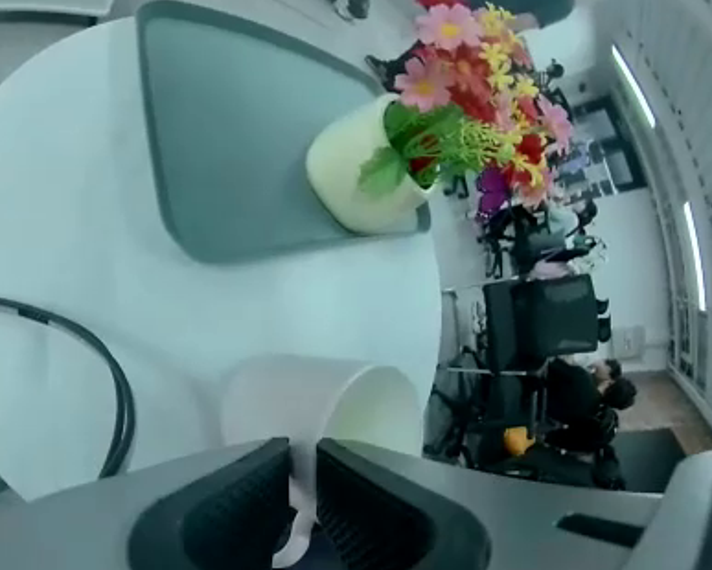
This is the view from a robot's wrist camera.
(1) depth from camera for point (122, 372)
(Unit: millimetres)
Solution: Roughly 108 mm.
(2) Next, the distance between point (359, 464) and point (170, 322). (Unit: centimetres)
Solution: Roughly 12.5 cm.
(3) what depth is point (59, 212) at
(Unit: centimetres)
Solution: Roughly 9.5 cm.
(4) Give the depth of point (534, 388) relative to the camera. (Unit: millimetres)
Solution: Roughly 1545 mm.
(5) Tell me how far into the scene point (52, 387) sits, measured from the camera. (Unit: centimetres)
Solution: Roughly 8.0 cm.
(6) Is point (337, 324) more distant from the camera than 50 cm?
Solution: No.
